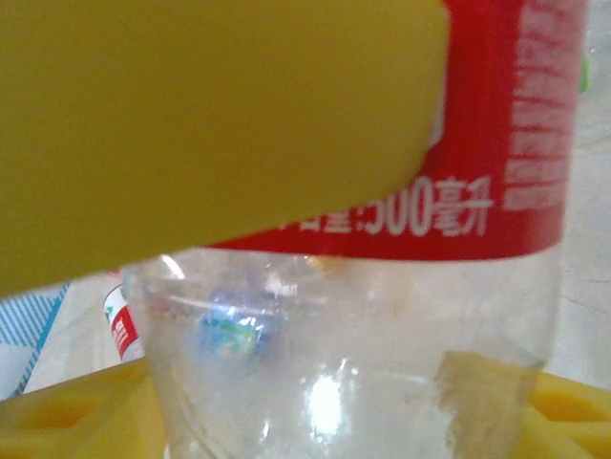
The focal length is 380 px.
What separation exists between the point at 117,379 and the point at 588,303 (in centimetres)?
28.1

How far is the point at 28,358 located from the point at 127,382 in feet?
2.454

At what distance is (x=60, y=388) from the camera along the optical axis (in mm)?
73

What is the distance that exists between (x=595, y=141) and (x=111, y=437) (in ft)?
1.137

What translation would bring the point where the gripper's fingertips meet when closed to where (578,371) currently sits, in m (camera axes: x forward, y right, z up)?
(0.140, 0.172, -0.053)

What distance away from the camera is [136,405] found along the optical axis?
7.3 centimetres

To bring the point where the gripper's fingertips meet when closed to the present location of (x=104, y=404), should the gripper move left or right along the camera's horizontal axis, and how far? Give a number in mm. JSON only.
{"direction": "left", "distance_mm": 37}

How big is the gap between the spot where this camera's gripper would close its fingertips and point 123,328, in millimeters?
375

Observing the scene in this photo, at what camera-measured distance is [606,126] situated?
0.910 ft

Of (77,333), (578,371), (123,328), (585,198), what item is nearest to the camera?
(578,371)

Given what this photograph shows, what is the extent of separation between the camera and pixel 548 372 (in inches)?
9.52

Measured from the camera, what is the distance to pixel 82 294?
2.006ft

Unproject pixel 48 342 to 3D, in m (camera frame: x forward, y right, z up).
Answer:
(0.611, -0.416, -0.184)

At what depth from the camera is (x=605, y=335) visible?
0.763 ft

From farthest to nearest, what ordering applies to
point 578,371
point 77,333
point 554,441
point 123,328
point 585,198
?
point 77,333
point 123,328
point 585,198
point 578,371
point 554,441

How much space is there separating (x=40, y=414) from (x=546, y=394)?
0.305ft

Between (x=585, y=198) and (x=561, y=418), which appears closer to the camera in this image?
(x=561, y=418)

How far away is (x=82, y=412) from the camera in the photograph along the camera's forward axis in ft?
0.233

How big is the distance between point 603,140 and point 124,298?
479 mm

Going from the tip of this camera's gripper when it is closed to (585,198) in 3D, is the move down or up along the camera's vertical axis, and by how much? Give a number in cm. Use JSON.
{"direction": "up", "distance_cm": 5.8}

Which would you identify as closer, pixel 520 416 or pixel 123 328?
pixel 520 416

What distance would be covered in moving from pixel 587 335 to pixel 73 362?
617mm

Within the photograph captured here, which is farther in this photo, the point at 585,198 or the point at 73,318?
the point at 73,318

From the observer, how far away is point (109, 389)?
7.3 centimetres

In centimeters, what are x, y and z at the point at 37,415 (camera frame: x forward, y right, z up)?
(6.7, -4.7, -3.3)

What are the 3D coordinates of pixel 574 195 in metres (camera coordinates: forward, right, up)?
(0.272, 0.200, 0.026)

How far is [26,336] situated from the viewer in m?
0.646
